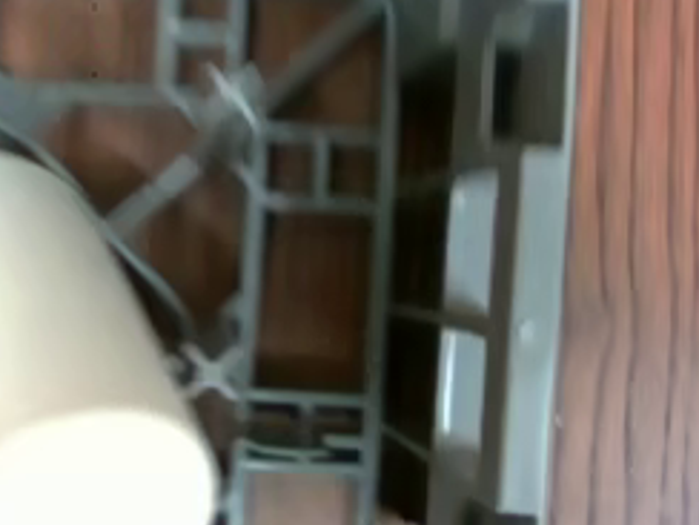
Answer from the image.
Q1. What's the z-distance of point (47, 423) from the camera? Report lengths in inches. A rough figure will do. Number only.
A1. 6

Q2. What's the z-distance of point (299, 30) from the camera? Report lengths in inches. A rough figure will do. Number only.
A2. 10

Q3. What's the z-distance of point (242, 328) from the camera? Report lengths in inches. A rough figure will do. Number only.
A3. 10

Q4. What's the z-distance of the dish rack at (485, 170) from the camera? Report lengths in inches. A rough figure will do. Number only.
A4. 8

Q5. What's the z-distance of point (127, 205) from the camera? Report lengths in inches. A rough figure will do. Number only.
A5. 10

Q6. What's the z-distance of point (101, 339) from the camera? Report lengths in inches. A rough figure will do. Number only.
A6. 6

